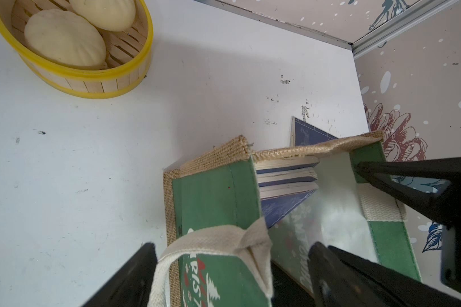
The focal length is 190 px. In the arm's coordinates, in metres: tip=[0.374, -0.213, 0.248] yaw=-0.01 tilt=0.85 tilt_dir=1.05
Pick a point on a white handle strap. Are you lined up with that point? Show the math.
White handle strap: at (220, 240)
Going straight down, the gripper lands at: (208, 239)
Error right in the image ≈ 0.004 m
Error up in the image ≈ 0.000 m
Image right, in the arm's axes = (cos(yaw), sin(yaw)) = (cos(-0.01), sin(-0.01)) = (1.000, -0.010)
Image up, in the arm's axes = (-sin(yaw), cos(yaw)) = (0.010, 1.000)
Move = error right * image right + error up * image up = 0.004 * (1.000, -0.010) + 0.000 * (0.010, 1.000) = (0.004, 0.000) m
Target = tip + move = (0.374, -0.213) + (0.004, 0.000) = (0.378, -0.213) m
Length of the move = sqrt(0.004^2 + 0.000^2) = 0.004 m
Lined up (within 0.02 m)? 0.004 < 0.02, so yes
